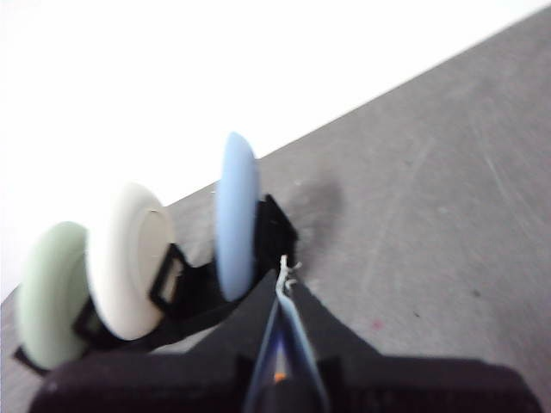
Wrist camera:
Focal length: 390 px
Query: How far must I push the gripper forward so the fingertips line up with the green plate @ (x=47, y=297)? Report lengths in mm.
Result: about 274 mm
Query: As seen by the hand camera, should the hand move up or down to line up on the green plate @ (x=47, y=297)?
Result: down
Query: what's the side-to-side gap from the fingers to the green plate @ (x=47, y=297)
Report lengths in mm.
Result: left: 275 mm
